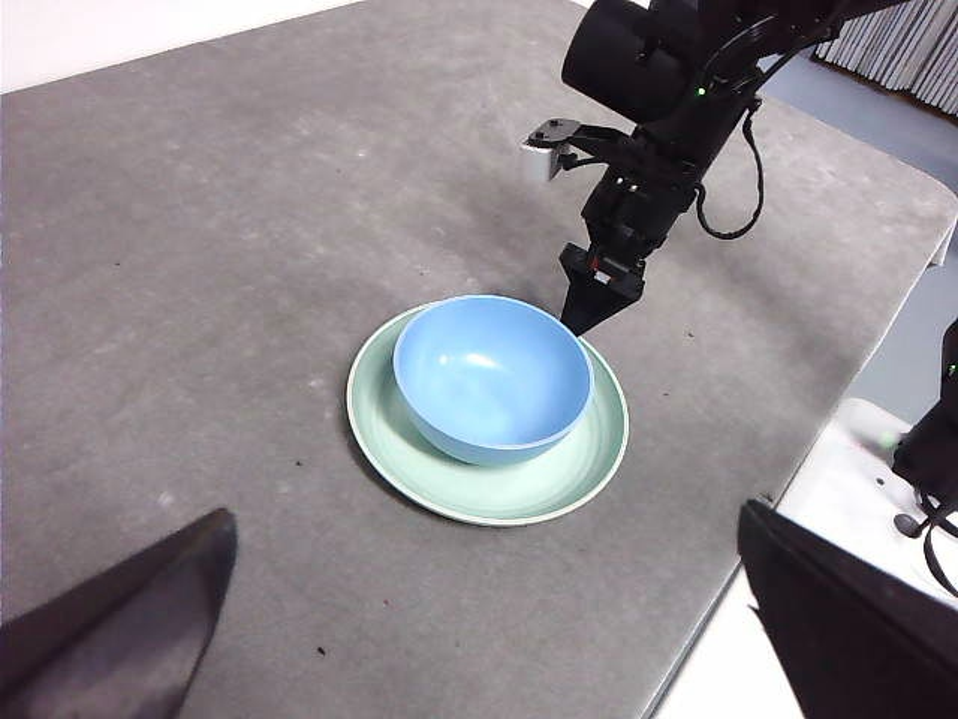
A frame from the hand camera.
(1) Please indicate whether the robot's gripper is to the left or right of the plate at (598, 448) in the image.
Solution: left
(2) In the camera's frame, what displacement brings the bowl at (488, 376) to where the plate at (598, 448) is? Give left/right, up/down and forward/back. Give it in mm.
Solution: right: 79 mm, down: 51 mm, back: 31 mm
